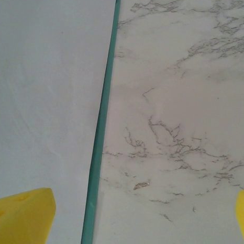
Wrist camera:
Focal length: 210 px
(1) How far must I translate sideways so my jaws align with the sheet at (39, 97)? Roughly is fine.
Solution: 12 cm to the left
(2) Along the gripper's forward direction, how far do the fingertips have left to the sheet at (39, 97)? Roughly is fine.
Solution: 15 cm
